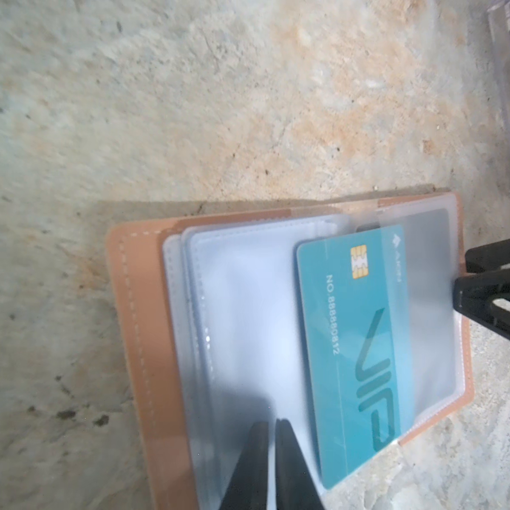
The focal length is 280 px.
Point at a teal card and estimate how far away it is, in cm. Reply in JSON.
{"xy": [354, 336], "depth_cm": 10.6}
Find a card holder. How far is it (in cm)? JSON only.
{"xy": [138, 309], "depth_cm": 7.8}
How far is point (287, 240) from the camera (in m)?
0.09
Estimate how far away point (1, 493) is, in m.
0.07
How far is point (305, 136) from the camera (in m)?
0.10
